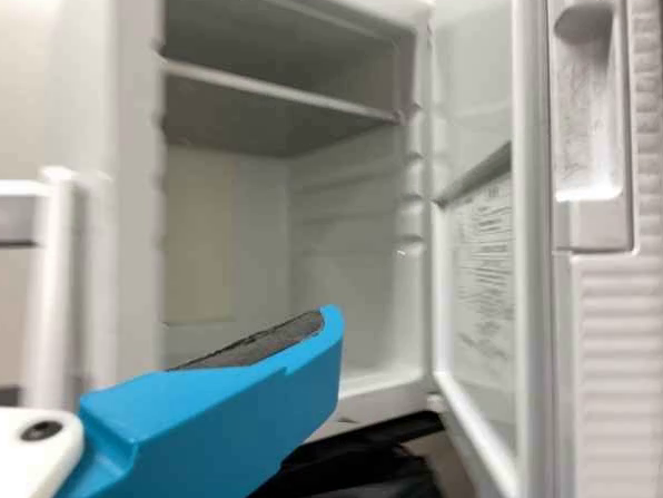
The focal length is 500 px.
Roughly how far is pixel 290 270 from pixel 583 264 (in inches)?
23.02

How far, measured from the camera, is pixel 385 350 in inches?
23.29

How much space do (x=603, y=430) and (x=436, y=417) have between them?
1.100 ft

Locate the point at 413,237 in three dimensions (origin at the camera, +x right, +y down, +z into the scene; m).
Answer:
(0.092, -0.013, 0.567)

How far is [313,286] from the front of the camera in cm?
72.1

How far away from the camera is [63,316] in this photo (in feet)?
1.172

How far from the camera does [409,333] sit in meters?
0.562

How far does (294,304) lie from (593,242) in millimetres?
582

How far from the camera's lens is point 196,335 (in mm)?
707

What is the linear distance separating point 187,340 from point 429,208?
38.5cm

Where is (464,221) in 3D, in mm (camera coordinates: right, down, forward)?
(120, -25, 452)

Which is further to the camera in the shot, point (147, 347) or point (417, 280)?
point (417, 280)

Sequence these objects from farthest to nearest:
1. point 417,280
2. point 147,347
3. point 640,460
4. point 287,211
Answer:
point 287,211, point 417,280, point 147,347, point 640,460

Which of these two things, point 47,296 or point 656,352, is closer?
point 656,352

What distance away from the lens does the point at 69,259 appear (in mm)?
368

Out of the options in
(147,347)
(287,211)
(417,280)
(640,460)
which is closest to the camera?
(640,460)

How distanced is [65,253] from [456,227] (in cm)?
33.4

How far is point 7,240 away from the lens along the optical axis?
1.323 ft

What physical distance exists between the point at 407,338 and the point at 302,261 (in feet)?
0.786

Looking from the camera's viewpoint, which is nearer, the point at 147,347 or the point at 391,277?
the point at 147,347

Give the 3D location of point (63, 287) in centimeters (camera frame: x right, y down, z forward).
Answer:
(-19.2, 2.8, 36.1)

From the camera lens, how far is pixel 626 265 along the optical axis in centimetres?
21.2

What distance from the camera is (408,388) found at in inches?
20.31
